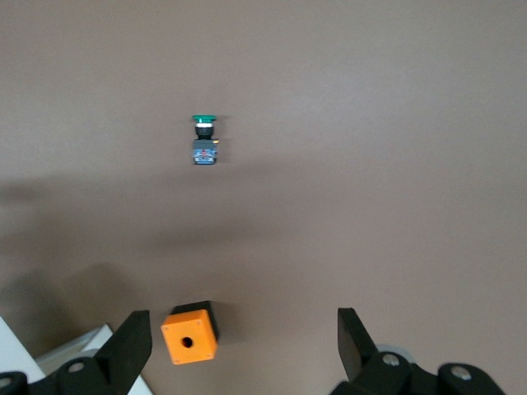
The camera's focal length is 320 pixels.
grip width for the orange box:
3.3 inches
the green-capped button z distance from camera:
20.0 inches
